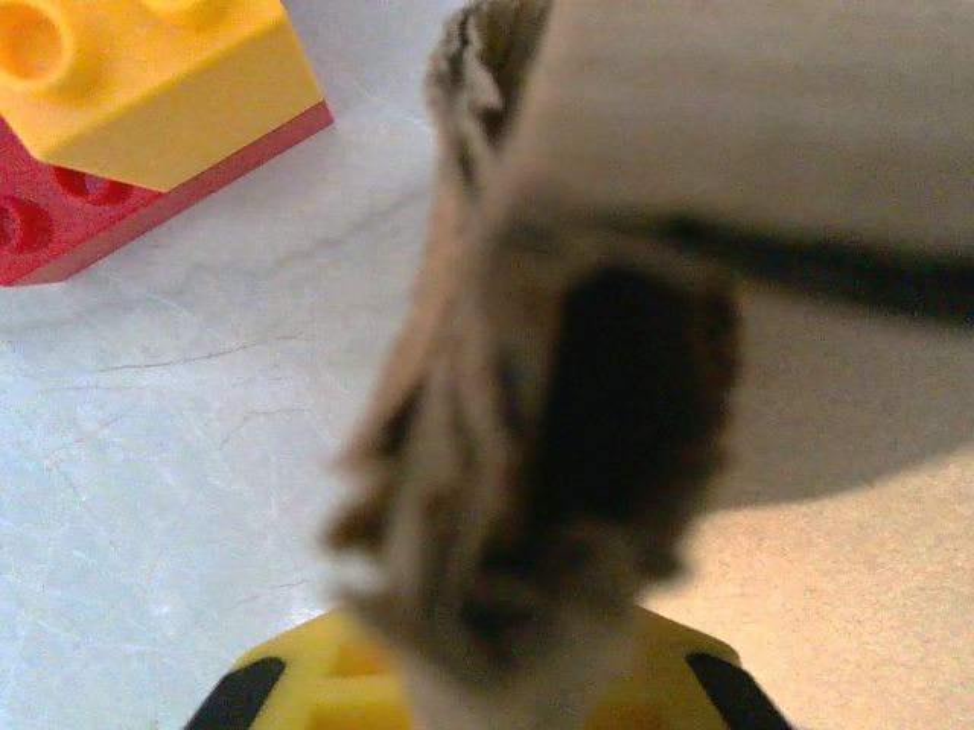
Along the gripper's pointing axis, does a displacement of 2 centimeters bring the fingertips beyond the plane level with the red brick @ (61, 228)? No.
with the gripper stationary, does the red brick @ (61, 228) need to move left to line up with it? No.
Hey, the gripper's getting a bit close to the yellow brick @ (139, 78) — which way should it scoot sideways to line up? left
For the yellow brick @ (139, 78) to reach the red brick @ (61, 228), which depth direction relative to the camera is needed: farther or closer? farther
